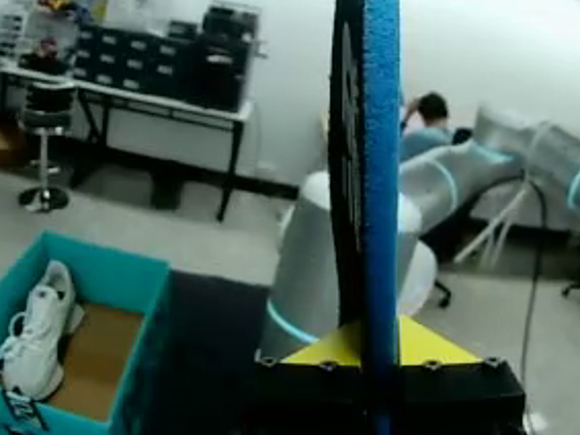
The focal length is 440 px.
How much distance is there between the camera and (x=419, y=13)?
111.96 inches

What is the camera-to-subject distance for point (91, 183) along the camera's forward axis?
9.701 ft

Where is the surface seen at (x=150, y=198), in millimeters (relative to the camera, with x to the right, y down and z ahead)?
(-1003, -112, 2994)

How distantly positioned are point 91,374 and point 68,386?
0.178 ft

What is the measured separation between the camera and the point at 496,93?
3082 millimetres

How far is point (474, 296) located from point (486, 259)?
57.1 cm

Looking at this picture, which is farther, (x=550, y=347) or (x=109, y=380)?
(x=550, y=347)

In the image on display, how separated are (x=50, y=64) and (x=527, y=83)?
3.716m

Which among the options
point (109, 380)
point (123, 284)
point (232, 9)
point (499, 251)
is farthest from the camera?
point (499, 251)

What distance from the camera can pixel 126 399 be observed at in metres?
0.542

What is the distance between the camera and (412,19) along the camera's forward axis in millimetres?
2863

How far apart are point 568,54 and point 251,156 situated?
2813 millimetres

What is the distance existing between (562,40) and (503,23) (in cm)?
61.4

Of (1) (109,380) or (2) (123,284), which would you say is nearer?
(1) (109,380)

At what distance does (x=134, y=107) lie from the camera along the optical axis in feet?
10.389

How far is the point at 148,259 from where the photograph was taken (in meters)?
0.815

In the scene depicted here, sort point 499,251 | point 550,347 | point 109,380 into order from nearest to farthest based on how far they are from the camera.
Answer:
point 109,380, point 550,347, point 499,251

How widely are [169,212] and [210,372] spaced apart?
2220 millimetres

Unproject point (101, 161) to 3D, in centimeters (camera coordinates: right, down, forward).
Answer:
(-156.8, -40.2, 331.0)

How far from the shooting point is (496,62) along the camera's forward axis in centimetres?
298.2

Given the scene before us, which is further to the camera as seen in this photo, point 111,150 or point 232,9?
point 111,150

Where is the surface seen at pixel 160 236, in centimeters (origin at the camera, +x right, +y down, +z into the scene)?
(-80.3, 13.5, 260.5)

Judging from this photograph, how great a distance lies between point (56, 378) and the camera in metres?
0.646
